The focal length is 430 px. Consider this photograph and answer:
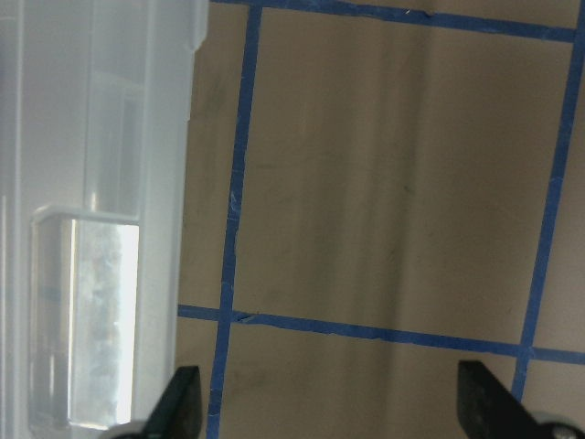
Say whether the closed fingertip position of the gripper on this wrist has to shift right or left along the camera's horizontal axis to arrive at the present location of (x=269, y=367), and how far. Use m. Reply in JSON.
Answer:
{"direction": "left", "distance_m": 0.032}

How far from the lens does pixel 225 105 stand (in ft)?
1.04

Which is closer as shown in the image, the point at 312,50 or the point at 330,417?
the point at 312,50

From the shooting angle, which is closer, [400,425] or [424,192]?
[424,192]

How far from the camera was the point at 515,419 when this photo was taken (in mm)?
110

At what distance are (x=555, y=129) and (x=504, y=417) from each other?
27.2cm

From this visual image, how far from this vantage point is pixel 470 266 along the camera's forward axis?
329 millimetres

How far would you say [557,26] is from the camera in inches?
11.99

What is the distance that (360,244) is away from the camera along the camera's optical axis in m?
0.33

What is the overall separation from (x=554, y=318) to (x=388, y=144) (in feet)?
0.62

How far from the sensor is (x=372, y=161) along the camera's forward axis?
1.053ft

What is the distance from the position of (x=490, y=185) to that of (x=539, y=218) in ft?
0.15

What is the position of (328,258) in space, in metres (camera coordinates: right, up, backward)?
(0.027, -0.030, -0.331)

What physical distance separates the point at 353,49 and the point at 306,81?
0.04 metres

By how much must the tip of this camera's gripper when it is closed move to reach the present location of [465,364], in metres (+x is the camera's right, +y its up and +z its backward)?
(0.044, 0.010, 0.021)

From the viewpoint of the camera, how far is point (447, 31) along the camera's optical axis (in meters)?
0.31

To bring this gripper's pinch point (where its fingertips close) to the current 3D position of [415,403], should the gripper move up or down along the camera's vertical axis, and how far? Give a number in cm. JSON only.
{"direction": "down", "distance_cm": 9.2}

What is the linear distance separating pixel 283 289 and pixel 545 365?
21.7cm

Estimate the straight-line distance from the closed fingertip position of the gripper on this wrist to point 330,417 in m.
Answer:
0.22

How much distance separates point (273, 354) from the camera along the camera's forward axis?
343 mm

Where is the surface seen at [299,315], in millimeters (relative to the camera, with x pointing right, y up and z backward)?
(4, -77, -338)

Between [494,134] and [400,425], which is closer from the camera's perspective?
[494,134]

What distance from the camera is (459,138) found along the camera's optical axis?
0.32 meters

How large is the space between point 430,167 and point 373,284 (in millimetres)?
100

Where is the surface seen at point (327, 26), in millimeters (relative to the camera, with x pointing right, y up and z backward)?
(24, 141, -309)
